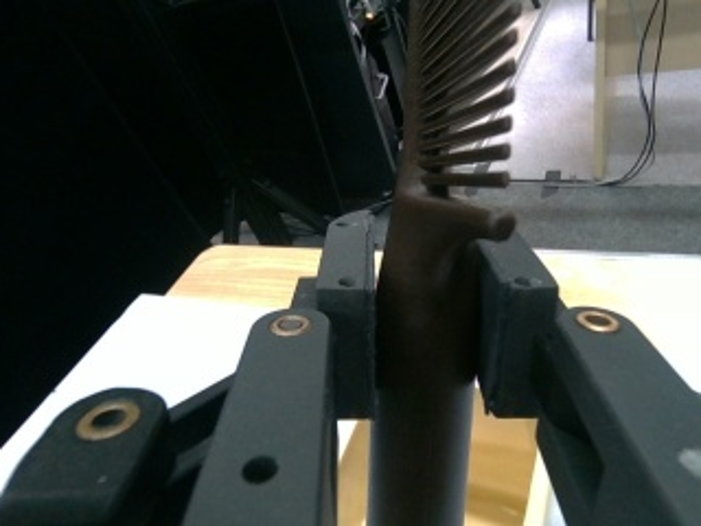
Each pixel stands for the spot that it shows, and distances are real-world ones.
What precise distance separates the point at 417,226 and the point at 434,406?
34mm

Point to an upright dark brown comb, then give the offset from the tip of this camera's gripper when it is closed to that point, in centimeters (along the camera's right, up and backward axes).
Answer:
[434,272], offset (-0.1, 0.5, 2.8)

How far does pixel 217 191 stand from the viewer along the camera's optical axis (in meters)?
1.450

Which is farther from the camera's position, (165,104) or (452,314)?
(165,104)

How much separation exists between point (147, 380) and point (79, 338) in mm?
876

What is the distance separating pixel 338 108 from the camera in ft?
4.606

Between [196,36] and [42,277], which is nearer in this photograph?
[42,277]

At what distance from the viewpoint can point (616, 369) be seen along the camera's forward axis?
62 mm

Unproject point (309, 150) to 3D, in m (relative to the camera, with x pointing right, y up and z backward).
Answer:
(-0.111, 0.318, -1.353)

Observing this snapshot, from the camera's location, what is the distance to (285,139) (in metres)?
1.346

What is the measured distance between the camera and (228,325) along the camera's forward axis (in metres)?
0.442

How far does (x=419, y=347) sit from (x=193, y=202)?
1.431 m

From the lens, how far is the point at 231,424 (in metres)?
0.057

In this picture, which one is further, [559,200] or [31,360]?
[559,200]

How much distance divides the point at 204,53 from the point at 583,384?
1.335 metres

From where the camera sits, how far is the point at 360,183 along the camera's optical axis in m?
1.585

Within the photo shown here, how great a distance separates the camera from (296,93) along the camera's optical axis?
1.234m

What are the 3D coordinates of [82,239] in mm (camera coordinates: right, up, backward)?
(-624, 54, -1152)
